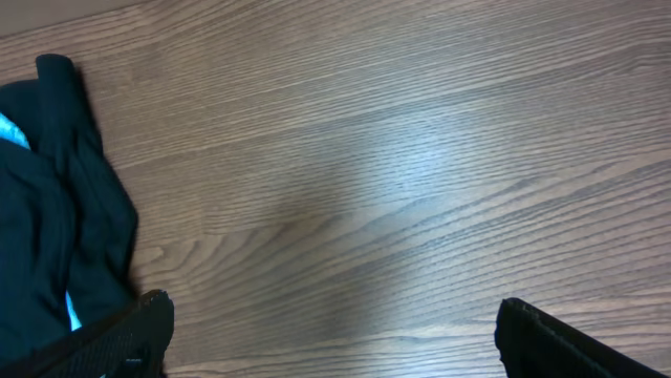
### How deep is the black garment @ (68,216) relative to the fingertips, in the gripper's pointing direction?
7.9 in forward.

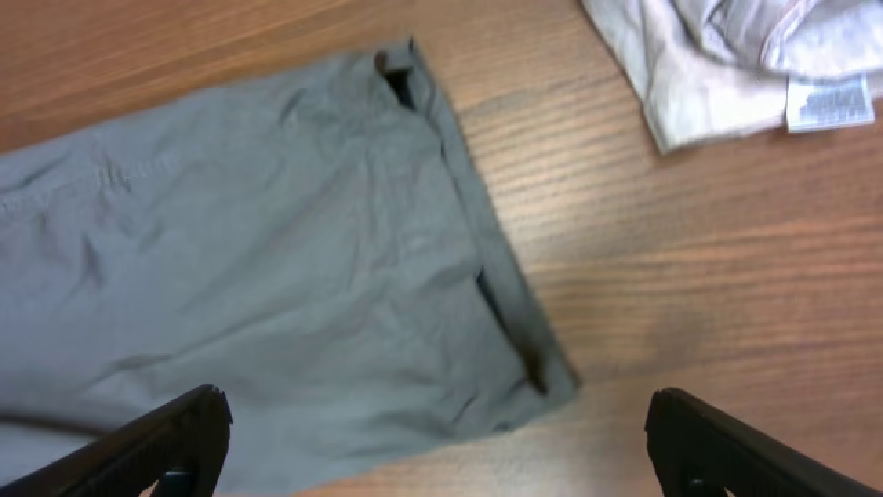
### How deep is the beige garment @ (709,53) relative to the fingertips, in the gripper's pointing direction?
7.9 in forward.

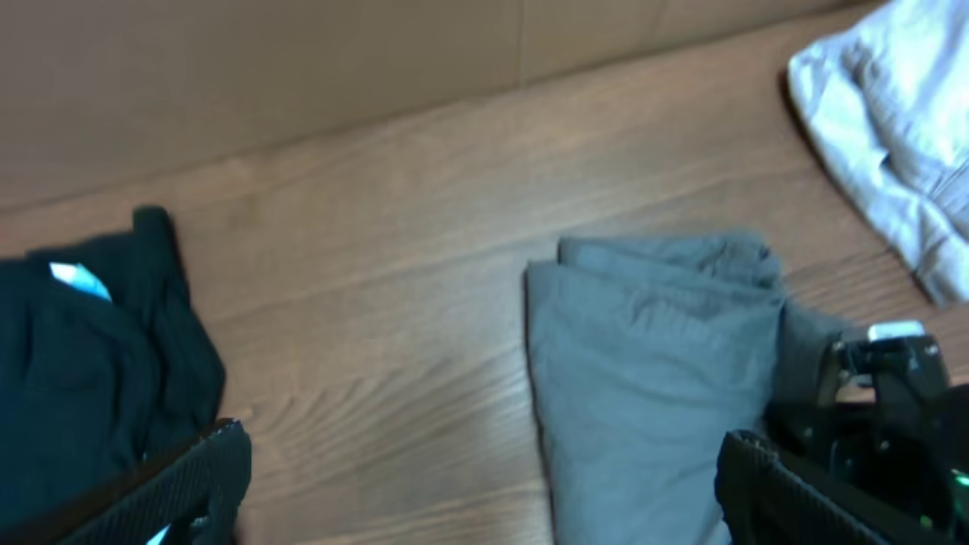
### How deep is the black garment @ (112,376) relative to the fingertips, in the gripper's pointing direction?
10.2 in forward.

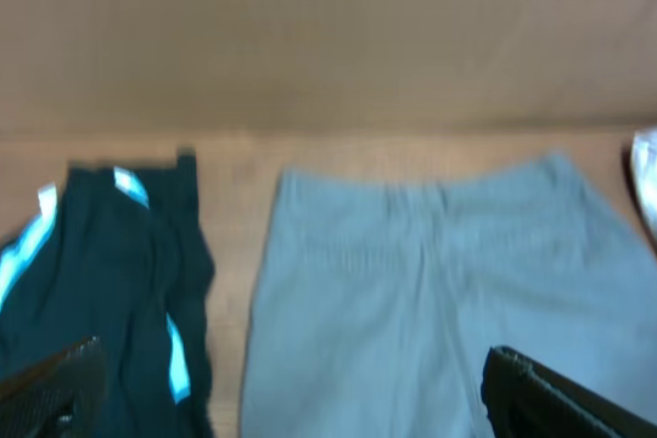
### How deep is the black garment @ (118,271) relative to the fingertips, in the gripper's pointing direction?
13.0 in forward.

